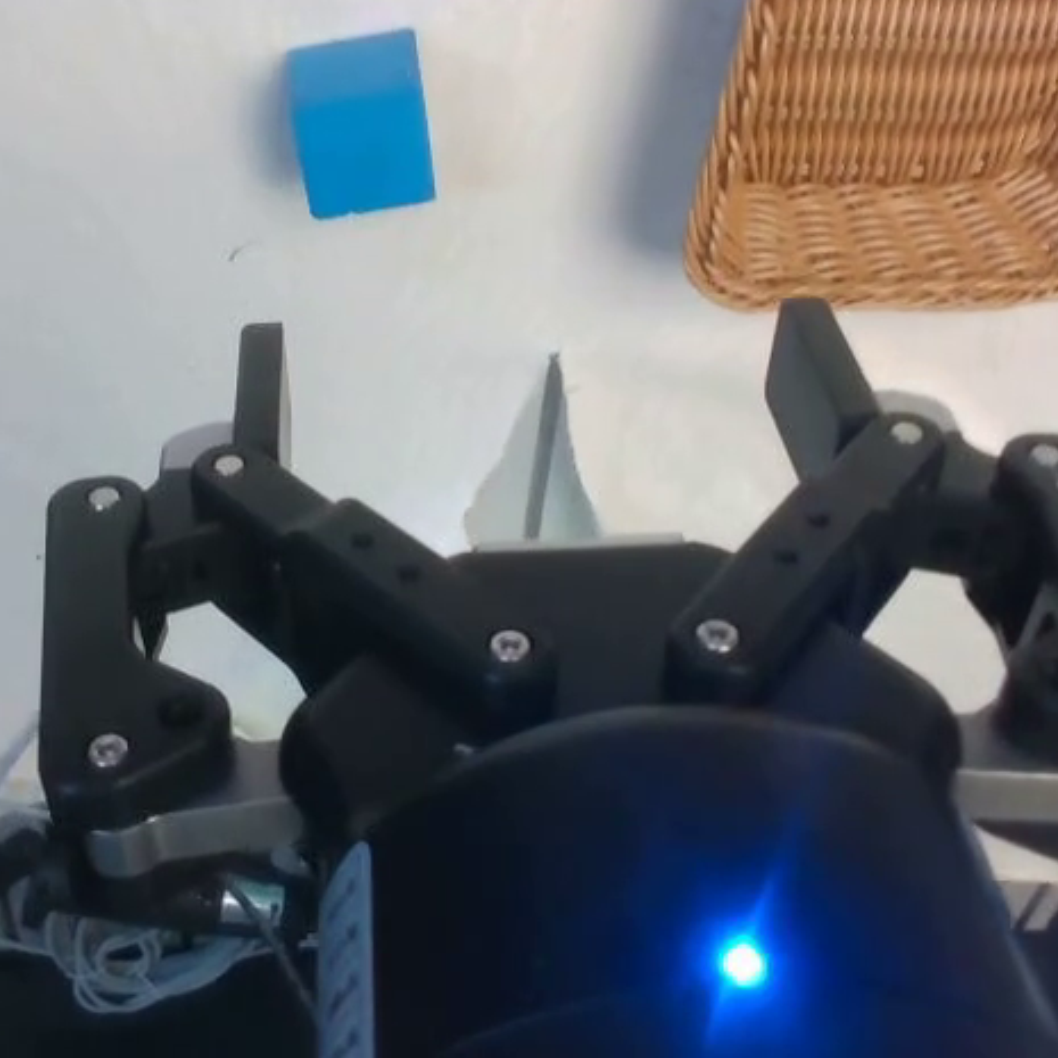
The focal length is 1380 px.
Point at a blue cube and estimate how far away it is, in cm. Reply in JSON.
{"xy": [362, 121], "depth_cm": 51.6}
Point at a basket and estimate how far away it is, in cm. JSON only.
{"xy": [904, 130], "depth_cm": 56.7}
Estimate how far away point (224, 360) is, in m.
0.648
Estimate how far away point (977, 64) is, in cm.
55.0
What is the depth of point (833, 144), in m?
0.569
